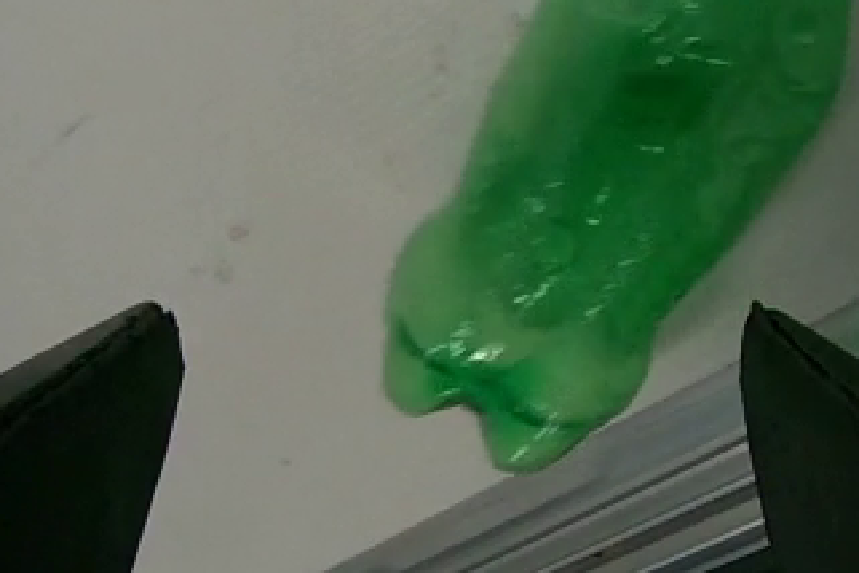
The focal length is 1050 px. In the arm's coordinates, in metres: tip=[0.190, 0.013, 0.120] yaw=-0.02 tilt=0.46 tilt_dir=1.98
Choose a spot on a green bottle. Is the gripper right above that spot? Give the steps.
Green bottle: pixel (648, 129)
Going straight down, the gripper lands at: (533, 167)
Offset right in the image: about 0.021 m
Offset up in the image: about 0.009 m
Image right, in the arm's axes = (cos(yaw), sin(yaw)) = (cos(-0.02), sin(-0.02)) = (1.000, -0.020)
Image up, in the arm's axes = (-sin(yaw), cos(yaw)) = (0.020, 1.000)
Move = offset right * image right + offset up * image up = 0.021 * (1.000, -0.020) + 0.009 * (0.020, 1.000) = (0.021, 0.009) m
Target = tip + move = (0.190, 0.013) + (0.021, 0.009) = (0.211, 0.022) m
Distance to move = sqrt(0.021^2 + 0.009^2) = 0.023 m
Lined up (within 0.02 m)? 0.023 >= 0.02, so no
